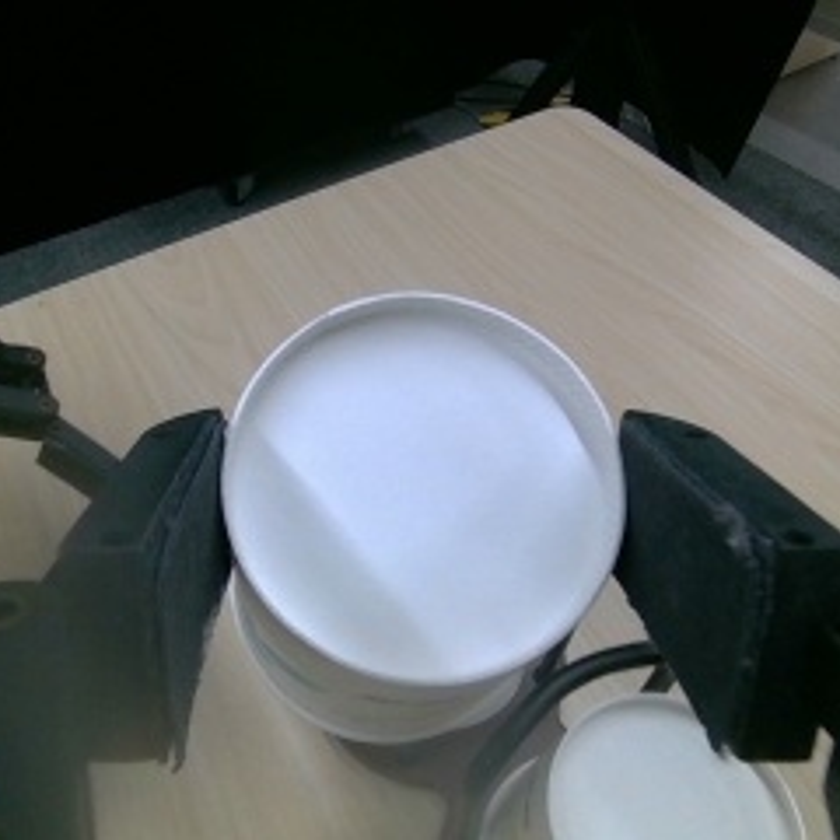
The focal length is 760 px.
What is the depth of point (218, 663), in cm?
33.6
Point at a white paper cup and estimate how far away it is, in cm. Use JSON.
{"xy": [425, 488], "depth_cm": 9.1}
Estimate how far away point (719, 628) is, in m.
0.076
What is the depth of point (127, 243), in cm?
154.7
